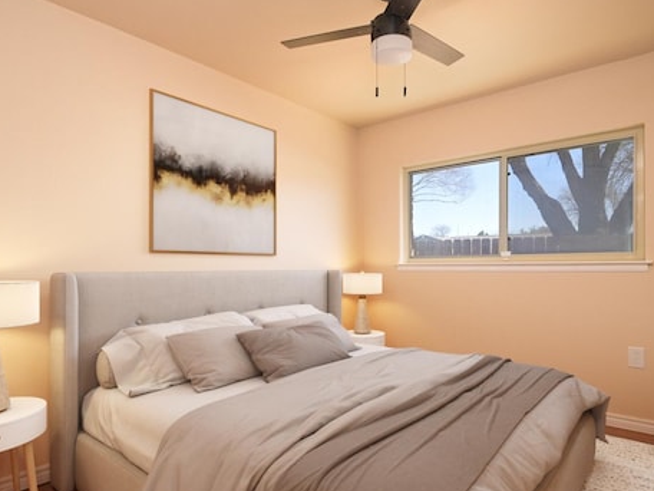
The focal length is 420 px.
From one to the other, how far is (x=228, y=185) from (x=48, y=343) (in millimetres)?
1536

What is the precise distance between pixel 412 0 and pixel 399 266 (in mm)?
2582

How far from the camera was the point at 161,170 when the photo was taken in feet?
9.48

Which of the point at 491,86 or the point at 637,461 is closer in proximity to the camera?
the point at 637,461

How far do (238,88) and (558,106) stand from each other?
2.47 metres

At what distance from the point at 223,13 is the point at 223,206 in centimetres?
126

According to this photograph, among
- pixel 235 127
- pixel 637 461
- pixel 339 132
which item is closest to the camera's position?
pixel 637 461

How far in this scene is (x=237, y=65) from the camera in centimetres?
312

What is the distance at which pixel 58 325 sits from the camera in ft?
7.40

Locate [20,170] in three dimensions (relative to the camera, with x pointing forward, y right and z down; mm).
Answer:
(2343, -1607, -390)

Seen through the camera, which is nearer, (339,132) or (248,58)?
(248,58)

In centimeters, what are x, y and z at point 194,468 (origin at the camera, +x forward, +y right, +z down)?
(144, -45, 77)

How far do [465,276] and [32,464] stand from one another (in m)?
3.14

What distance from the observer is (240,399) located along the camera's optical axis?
5.91ft

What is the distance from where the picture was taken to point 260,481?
1.24 meters

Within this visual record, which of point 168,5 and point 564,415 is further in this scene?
point 168,5

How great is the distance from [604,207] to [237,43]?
112 inches

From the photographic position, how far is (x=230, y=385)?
7.17 ft

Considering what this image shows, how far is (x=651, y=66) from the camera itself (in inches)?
110

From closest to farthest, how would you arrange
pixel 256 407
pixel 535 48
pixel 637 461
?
1. pixel 256 407
2. pixel 637 461
3. pixel 535 48

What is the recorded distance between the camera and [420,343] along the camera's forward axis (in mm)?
3847

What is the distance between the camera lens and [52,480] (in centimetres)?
227

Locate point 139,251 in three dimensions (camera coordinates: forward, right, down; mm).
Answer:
(2798, -1203, 49)
